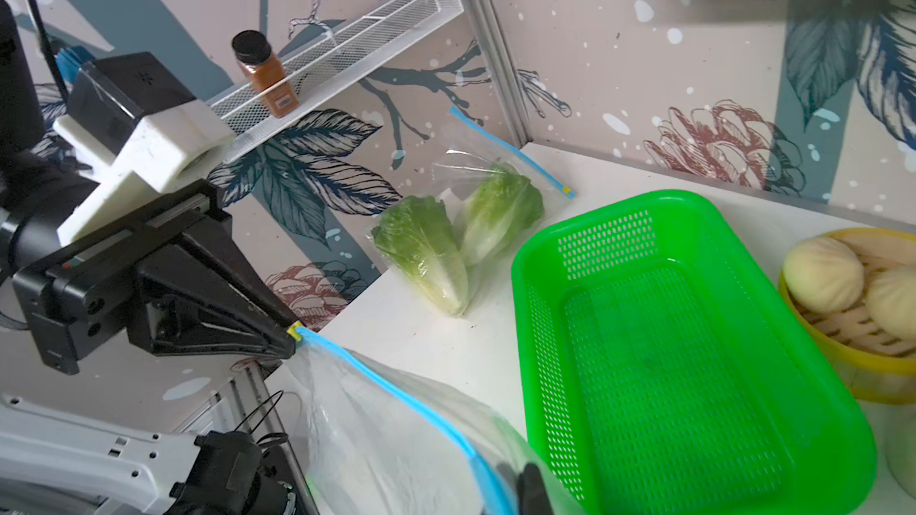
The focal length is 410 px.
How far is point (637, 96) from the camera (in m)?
0.734
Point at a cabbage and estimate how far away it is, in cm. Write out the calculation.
Location: (411, 234)
Edge pixels: (390, 207), (467, 281)
Apparent span = sqrt((467 - 390)^2 + (281 - 207)^2) = 107 px
True span: about 16.1 cm
Distance = focal length * true span / apparent span = 410 * 16.1 / 107 = 61.7 cm
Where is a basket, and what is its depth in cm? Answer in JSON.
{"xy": [698, 425], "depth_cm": 43.4}
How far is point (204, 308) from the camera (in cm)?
21.3
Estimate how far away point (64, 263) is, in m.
0.186
